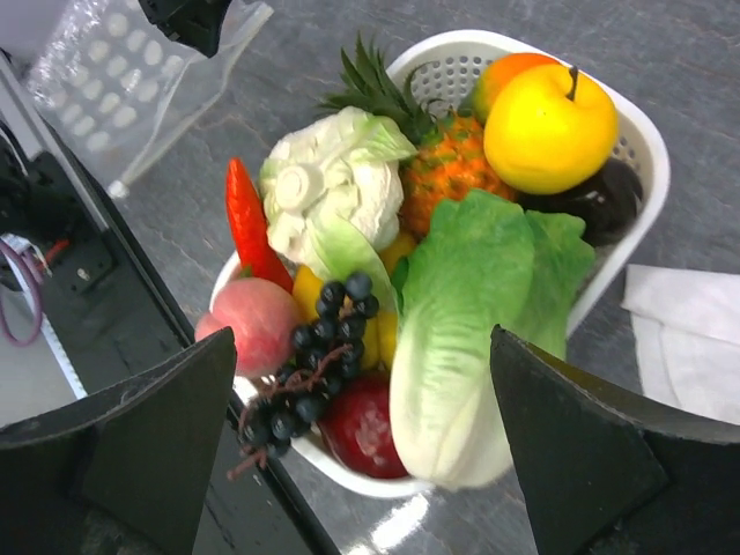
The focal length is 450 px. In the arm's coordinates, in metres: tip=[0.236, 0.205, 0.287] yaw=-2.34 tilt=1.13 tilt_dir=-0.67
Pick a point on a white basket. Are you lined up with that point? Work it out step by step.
White basket: pixel (456, 57)
Going straight down, the gripper lands at: (404, 363)
Error right in the picture ≈ 0.041 m
Error up in the picture ≈ 0.264 m
Picture right, in the arm's axes = (cos(yaw), sin(yaw)) = (cos(-2.34), sin(-2.34)) = (-0.696, -0.718)
Picture up, in the arm's axes = (-sin(yaw), cos(yaw)) = (0.718, -0.696)
Move = error right × picture right + error up × picture up = 0.041 × (-0.696, -0.718) + 0.264 × (0.718, -0.696) = (0.161, -0.213) m
Goal = tip + move = (0.236, 0.205) + (0.161, -0.213) = (0.397, -0.008) m
Distance to move = √(0.161² + (-0.213)²) = 0.267 m
Lined up (within 0.02 m)? 0.267 ≥ 0.02, so no
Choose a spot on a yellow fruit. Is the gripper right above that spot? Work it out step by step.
Yellow fruit: pixel (550, 126)
Going straight down, the gripper lands at: (404, 363)
Error right in the picture ≈ 0.090 m
Error up in the picture ≈ 0.133 m
Picture right, in the arm's axes = (cos(yaw), sin(yaw)) = (cos(-2.34), sin(-2.34)) = (-0.696, -0.718)
Picture up, in the arm's axes = (-sin(yaw), cos(yaw)) = (0.718, -0.696)
Move = error right × picture right + error up × picture up = 0.090 × (-0.696, -0.718) + 0.133 × (0.718, -0.696) = (0.033, -0.157) m
Goal = tip + move = (0.236, 0.205) + (0.033, -0.157) = (0.269, 0.048) m
Distance to move = √(0.033² + (-0.157)²) = 0.160 m
Lined up (within 0.02 m)? 0.160 ≥ 0.02, so no
